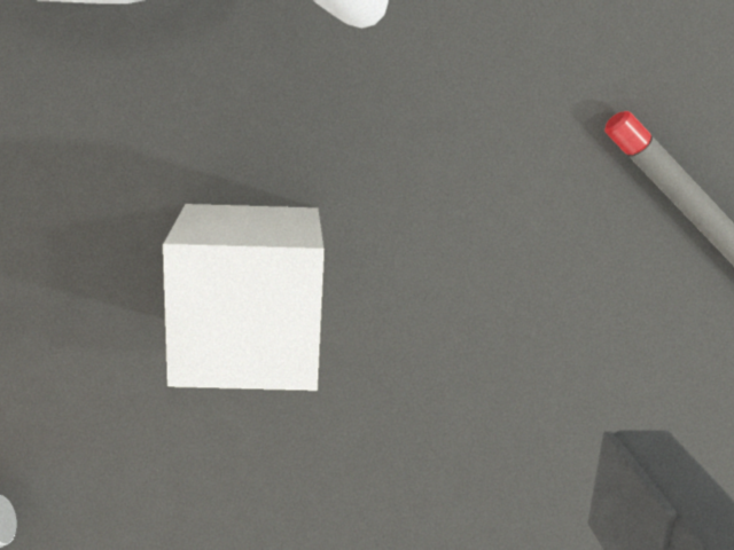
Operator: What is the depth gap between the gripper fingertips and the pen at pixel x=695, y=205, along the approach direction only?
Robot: 4.3 in
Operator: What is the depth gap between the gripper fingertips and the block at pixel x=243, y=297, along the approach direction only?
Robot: 3.1 in
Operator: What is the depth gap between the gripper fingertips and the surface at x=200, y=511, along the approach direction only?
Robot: 4.7 in
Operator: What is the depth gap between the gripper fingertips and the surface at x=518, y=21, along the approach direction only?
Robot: 4.6 in
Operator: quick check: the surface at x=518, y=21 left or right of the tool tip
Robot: right
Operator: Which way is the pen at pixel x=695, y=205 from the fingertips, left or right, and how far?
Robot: 4.6 in right
